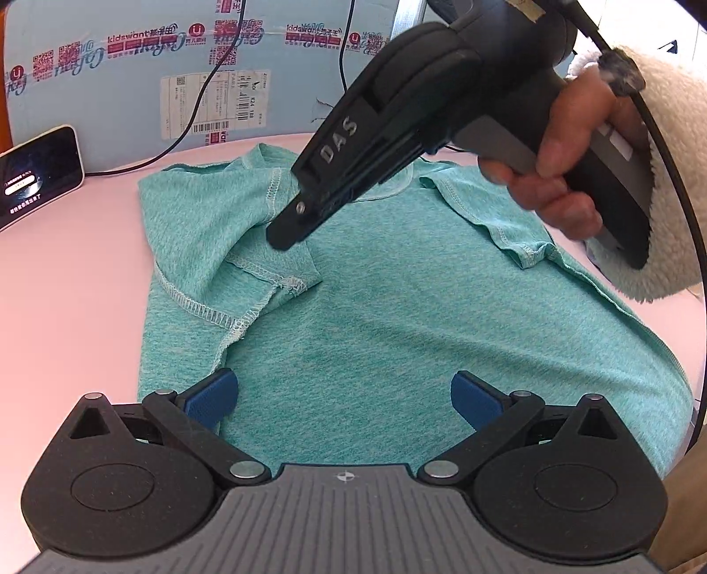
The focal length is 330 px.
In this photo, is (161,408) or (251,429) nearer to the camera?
(161,408)

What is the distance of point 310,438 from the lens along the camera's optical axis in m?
0.136

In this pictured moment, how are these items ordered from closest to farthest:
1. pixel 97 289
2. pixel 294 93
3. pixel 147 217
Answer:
1. pixel 97 289
2. pixel 147 217
3. pixel 294 93

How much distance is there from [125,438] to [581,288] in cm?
35.7

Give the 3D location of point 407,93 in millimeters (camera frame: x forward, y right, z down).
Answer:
(100, 23, -71)

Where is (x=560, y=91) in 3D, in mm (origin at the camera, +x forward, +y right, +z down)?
(102, 98, -91)

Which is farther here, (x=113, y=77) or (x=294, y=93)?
(x=294, y=93)

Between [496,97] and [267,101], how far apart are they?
30.4cm

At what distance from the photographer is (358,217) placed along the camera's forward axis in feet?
0.880

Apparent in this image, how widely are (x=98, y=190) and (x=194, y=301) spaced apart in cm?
21.2

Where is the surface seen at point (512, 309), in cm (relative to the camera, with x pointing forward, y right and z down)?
(22.2, 12.6, 1.1)

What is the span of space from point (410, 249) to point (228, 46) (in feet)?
0.943

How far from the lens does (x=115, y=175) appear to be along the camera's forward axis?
0.270 meters

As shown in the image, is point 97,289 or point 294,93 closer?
point 97,289

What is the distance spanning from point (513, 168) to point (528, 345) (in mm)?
120

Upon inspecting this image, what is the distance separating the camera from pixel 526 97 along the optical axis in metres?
0.112

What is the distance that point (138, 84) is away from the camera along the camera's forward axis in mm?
235

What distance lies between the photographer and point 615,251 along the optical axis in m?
0.130

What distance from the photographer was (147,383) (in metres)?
0.133

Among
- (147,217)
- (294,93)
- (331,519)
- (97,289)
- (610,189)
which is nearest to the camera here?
(331,519)

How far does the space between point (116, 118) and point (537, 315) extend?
1.419 ft

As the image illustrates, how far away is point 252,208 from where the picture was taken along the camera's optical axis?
23.8 centimetres

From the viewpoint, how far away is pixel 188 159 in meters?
0.304
